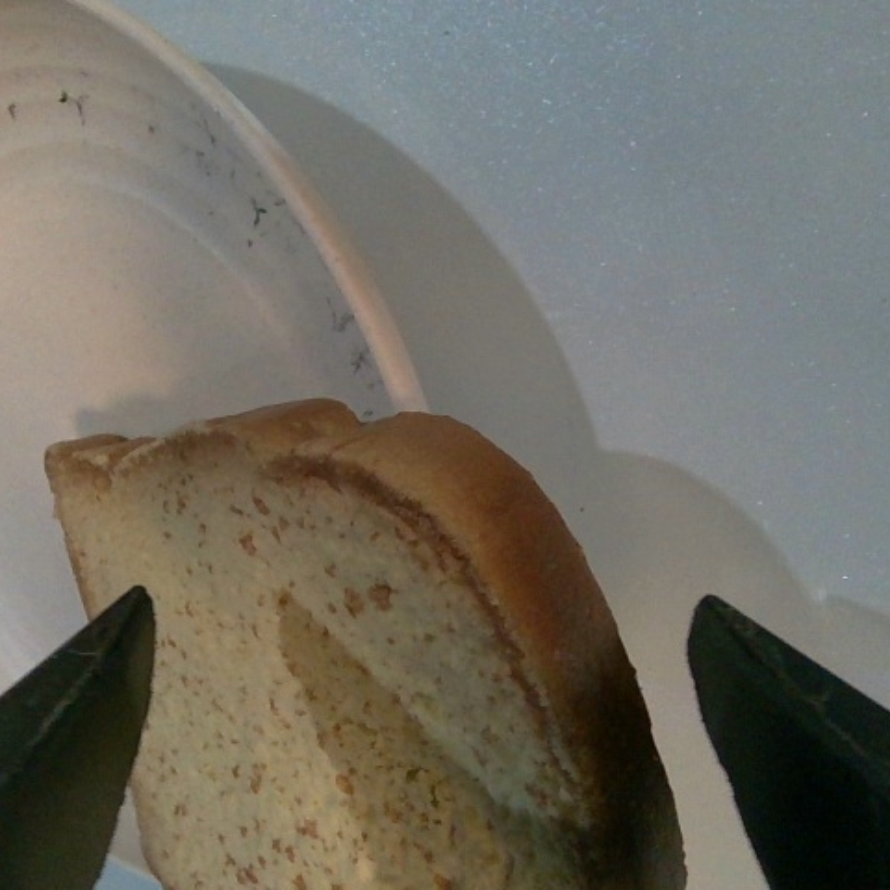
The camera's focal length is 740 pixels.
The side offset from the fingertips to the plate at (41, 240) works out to 8.6 centimetres to the left.
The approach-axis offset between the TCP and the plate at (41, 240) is 10.4 centimetres.
